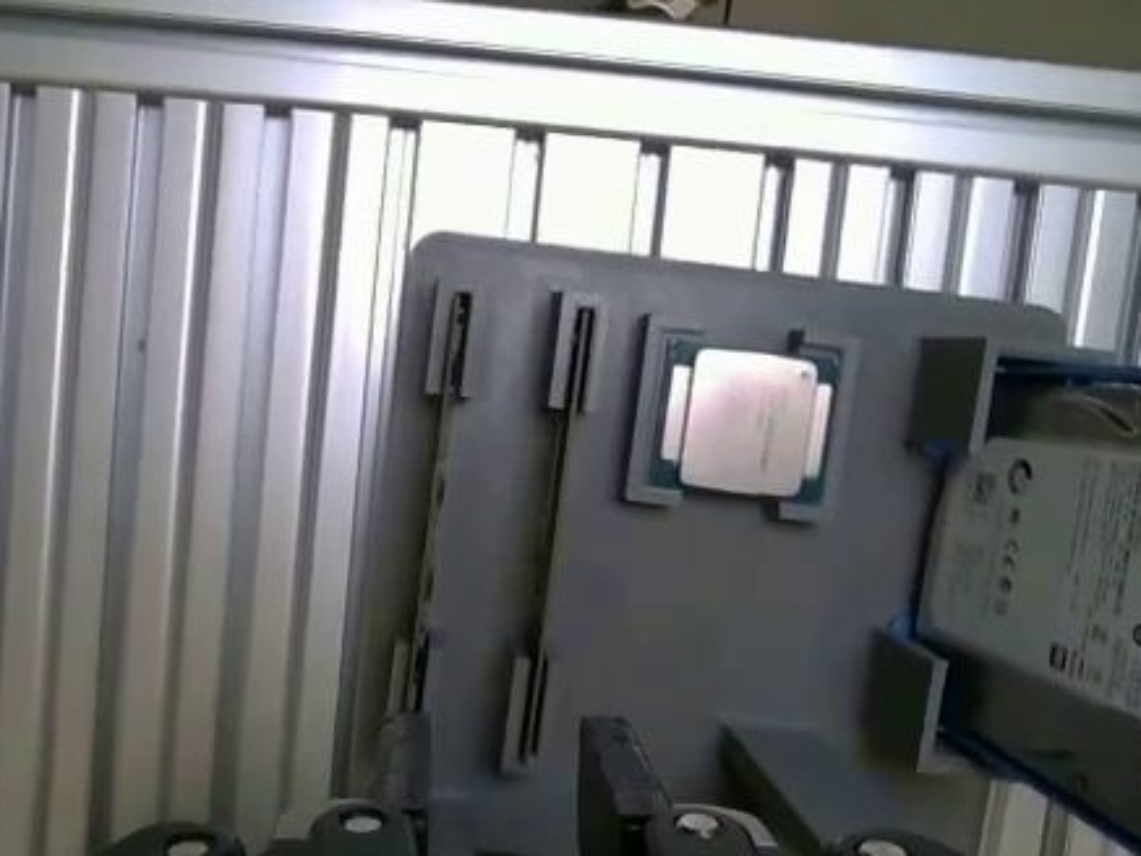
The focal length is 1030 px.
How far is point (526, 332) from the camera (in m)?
0.319
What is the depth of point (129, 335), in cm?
33.0
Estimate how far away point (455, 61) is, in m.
0.323
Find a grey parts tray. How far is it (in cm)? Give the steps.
Pixel: (541, 593)
Edges: (368, 536), (912, 604)
Size in pixels = sqrt((912 - 368)^2 + (604 - 536)^2) = 548 px
True size ≈ 17.5 cm
Depth = focal length * true size / size in pixels = 1030 * 17.5 / 548 = 32.9 cm
